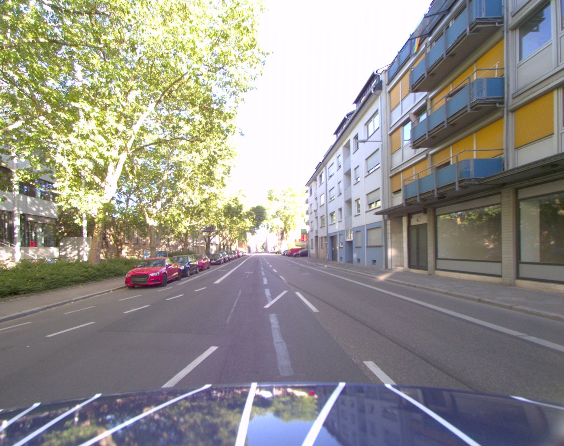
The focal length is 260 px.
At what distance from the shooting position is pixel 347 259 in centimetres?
2670

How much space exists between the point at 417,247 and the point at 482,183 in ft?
19.4

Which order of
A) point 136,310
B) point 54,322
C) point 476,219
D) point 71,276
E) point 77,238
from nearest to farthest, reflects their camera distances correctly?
1. point 54,322
2. point 136,310
3. point 71,276
4. point 476,219
5. point 77,238

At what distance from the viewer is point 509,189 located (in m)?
9.93

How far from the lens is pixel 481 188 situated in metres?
10.1

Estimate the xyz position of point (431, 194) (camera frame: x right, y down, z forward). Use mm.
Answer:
(6135, -1104, 11874)

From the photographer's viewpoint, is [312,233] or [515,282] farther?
[312,233]

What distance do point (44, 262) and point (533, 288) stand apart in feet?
65.3

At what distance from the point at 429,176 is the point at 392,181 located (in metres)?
3.71

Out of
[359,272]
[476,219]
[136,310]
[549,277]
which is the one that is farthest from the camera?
[359,272]

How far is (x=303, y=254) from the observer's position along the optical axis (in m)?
54.5

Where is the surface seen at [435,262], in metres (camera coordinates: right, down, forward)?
(7.49, 2.04, 13.61)

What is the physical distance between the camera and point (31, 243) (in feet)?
74.1

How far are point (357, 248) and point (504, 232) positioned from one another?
543 inches

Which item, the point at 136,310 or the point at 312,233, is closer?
the point at 136,310

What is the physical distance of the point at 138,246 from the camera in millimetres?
49169

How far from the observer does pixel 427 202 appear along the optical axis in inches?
497

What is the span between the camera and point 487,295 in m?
8.95

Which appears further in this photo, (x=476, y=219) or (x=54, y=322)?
(x=476, y=219)

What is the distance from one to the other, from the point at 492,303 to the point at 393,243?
992 centimetres

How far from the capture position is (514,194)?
390 inches

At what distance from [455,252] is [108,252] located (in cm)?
4412

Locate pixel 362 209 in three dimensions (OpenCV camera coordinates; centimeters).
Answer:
(645, -98, 2257)
